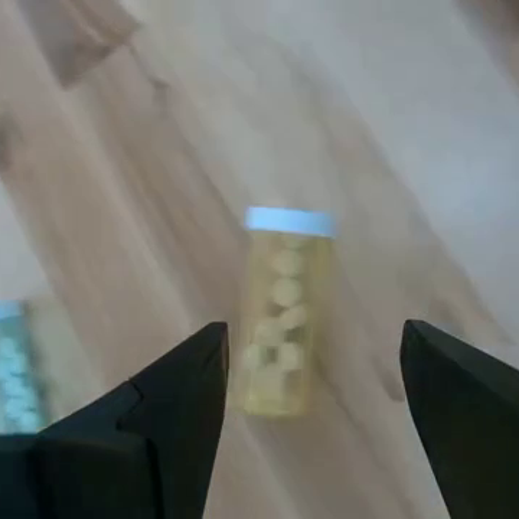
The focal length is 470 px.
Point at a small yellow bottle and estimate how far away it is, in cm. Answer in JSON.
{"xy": [277, 339], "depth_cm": 15.4}
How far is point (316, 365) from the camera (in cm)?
15.7
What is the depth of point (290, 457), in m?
0.16
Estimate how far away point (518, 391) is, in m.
0.07
